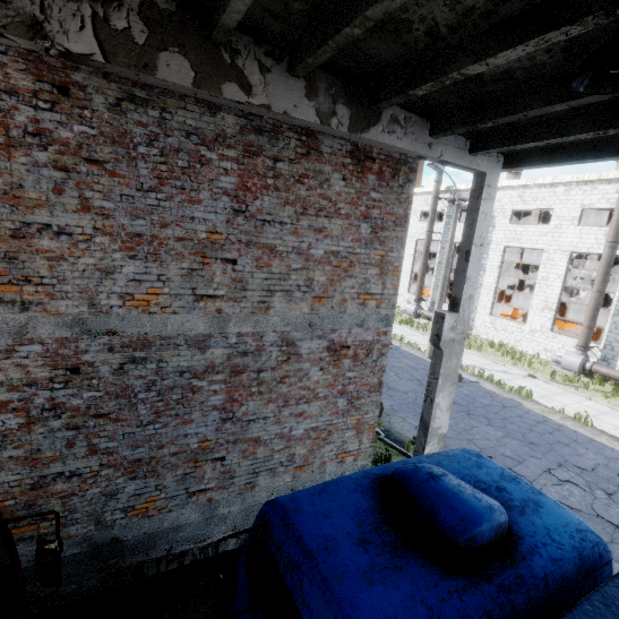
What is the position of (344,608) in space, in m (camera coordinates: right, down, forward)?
(0.23, 1.96, 2.32)

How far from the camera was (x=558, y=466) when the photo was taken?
1084 centimetres

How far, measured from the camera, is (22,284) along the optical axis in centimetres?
463

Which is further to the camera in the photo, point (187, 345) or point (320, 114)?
point (187, 345)

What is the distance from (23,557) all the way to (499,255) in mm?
28439

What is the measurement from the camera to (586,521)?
8.60 m

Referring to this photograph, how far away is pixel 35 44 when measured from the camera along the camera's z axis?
371 cm

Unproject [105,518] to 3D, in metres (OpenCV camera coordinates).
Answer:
(-3.21, 3.32, 5.74)

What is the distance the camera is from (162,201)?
5133mm

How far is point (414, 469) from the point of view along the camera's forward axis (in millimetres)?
3472

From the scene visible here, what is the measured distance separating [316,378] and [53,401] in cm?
413

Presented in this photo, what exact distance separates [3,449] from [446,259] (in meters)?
19.0

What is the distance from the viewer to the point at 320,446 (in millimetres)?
7415

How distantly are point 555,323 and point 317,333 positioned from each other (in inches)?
881

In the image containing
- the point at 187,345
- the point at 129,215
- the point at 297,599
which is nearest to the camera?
the point at 297,599

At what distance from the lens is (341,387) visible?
7312 millimetres

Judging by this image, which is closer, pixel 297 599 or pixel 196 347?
pixel 297 599

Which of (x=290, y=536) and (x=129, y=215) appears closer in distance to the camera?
(x=290, y=536)

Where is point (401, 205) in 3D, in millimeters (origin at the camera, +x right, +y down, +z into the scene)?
(1774, -1994, 6975)

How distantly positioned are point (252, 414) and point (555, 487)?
8973 millimetres

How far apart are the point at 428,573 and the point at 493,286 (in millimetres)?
27205

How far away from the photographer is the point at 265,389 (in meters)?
6.53

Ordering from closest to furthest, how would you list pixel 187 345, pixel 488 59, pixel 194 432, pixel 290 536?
pixel 290 536
pixel 488 59
pixel 187 345
pixel 194 432
